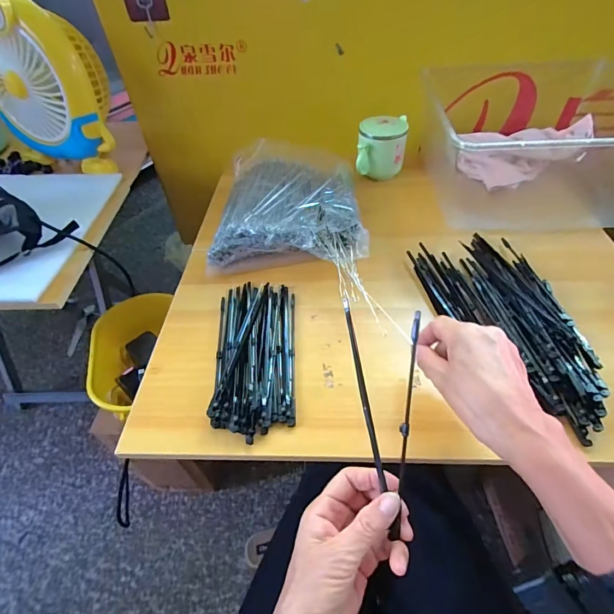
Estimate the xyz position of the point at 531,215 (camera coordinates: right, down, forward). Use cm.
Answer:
(34.1, -13.9, 56.8)

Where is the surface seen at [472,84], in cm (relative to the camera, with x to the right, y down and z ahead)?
(28.4, -38.1, 64.1)

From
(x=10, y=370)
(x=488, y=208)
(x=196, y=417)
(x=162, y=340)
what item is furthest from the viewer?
(x=10, y=370)

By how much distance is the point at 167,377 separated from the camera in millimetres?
405

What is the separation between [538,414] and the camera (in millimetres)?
262

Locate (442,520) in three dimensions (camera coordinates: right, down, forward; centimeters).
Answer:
(15.7, 24.8, 43.3)

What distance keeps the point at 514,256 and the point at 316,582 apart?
442mm

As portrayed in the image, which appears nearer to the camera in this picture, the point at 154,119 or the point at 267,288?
the point at 267,288

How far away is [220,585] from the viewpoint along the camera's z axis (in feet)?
2.334

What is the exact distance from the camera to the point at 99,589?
709 millimetres

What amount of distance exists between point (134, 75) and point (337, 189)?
427mm

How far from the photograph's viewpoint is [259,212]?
1.643 ft

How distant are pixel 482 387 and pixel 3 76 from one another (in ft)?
2.761

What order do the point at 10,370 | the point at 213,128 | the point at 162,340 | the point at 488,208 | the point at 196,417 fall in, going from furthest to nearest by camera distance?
the point at 10,370 > the point at 213,128 > the point at 488,208 > the point at 162,340 > the point at 196,417

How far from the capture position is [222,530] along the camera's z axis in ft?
2.542

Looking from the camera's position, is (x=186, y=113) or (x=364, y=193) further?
(x=186, y=113)

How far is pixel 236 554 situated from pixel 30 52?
0.955 metres

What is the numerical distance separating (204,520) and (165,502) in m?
0.095

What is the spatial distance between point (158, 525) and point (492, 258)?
81.2 cm

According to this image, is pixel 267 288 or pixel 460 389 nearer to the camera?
pixel 460 389

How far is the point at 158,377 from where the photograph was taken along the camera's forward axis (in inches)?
15.96

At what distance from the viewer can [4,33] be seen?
0.571 meters

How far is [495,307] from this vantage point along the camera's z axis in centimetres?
42.5
